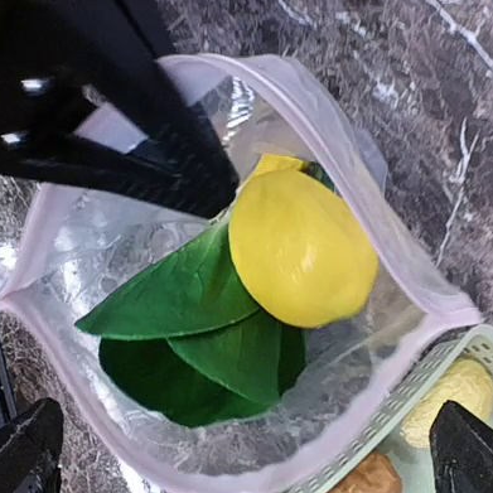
(1) Before grasping, in my camera's picture, do I need to go up or down to point straight at the brown potato at pixel (368, 489)?
Solution: down
(2) the depth at the brown potato at pixel (368, 489)? In cm, please. A rough figure will do. Just the number.
Solution: 27
(3) Looking at the image, is the lemon at pixel (301, 252) situated on the gripper's left or right?
Solution: right
(4) Is the lemon at pixel (301, 252) beyond where the jaws end up after a 4.4 centimetres advance along their pointing direction? (yes/no)
Solution: Yes.
(5) Compute the lateral displacement of the brown potato at pixel (368, 489) from the center of the fingertips. In cm, please. A rough figure will do. Just the number. Count left as positive.
Solution: -9
